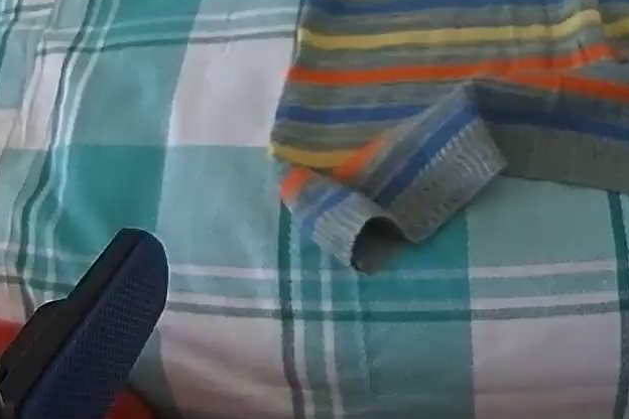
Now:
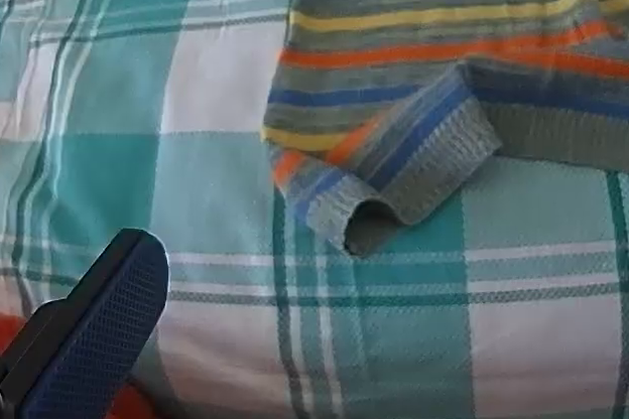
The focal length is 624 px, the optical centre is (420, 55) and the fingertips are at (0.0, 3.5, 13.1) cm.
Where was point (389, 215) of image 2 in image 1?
[395, 232]
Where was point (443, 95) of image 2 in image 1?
[449, 114]
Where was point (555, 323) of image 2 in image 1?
[555, 340]
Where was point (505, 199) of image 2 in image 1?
[509, 218]
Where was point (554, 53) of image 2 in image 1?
[559, 75]
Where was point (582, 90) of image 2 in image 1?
[585, 112]
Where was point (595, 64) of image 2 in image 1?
[599, 87]
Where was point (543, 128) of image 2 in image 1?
[547, 149]
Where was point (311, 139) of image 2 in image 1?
[319, 156]
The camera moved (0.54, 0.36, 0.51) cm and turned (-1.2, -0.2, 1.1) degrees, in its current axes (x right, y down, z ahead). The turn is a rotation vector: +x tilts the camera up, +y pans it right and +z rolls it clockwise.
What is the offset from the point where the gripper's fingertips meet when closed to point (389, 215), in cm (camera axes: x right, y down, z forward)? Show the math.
In image 1: (395, 232)
Lens distortion: small
Without the rotation = (395, 232) rotated by (1.2, 0.2, -1.1) degrees = (401, 218)
Disparity in x = 401 − 389 = 12 px
Pixels from centre = 401 − 420 = -19 px
Depth = (focal length × move right − pixels from centre × move ahead) ÷ disparity = (624 × 0.54 − (-19) × 0.51) ÷ 12 = (336.96 − (-9.69)) ÷ 12 = 346.65 ÷ 12 = 28.9 cm
Right of the camera ≈ -1.5 cm
Down from the camera ≈ 7.6 cm
From the fingertips = (right, down, depth) − fingertips = (-1.5, 7.6, 28.9) − (0.0, 3.5, 13.1) = (-1.5, 4.1, 15.8) cm
Would the fingertips close on that exact spot? no
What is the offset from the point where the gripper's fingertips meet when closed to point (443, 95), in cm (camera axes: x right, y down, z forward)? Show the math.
In image 1: (449, 114)
Lens distortion: small
Without the rotation = (449, 114) rotated by (1.2, 0.2, -1.1) degrees = (452, 100)
Disparity in x = 452 − 443 = 9 px, too small to triangulate
Depth ≈ 30.7 cm
Right of the camera = (x − centre x) × depth ÷ focal length = (443 − 420) × 30.7 ÷ 624 = 1.1 cm
Down from the camera = (y − centre y) × depth ÷ focal length = (95 − 55) × 30.7 ÷ 624 = 2.0 cm
From the fingertips = (right, down, depth) − fingertips = (1.1, 2.0, 30.7) − (0.0, 3.5, 13.1) = (1.1, -1.5, 17.6) cm
Would the fingertips close on that exact spot? no
